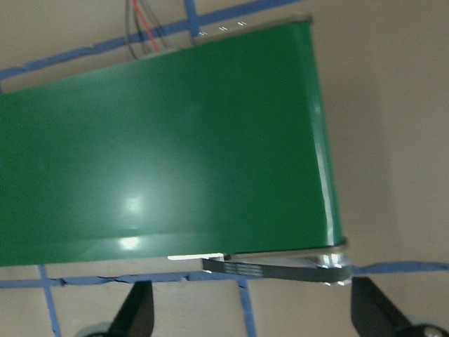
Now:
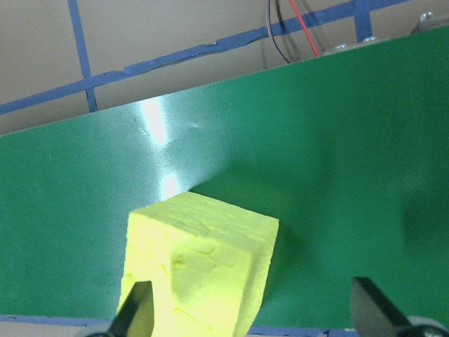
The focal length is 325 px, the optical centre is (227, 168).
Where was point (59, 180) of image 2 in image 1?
out of view
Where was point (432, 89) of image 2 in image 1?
[201, 84]
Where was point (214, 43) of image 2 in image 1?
[91, 46]
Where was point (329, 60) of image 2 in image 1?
[139, 63]
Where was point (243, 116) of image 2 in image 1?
[87, 102]
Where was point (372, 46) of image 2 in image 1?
[166, 55]
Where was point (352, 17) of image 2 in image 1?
[188, 30]
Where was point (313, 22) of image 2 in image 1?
[161, 32]
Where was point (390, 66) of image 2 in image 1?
[176, 68]
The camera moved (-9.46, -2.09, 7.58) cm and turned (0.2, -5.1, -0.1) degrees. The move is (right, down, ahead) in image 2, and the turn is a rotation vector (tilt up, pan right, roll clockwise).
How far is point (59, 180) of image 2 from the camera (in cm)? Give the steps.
Same point in image 1: out of view, so can't triangulate
Estimated depth ≈ 24.0 cm
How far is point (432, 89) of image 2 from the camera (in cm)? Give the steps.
Same point in image 1: (201, 84)
Lens distortion: small
Without the rotation = (201, 84) rotated by (-0.2, 5.1, 0.1) degrees = (230, 85)
Shift in x = 230 - 432 = -202 px
Pixels from centre = 230 - 227 = 3 px
Depth = (focal length * move right - pixels from centre * move ahead) / shift = (325 * (-9.46) - 3 * 7.58) / (-202) = (-3074.5 - 22.74) / (-202) = -3097.24 / (-202) = 15.3 cm
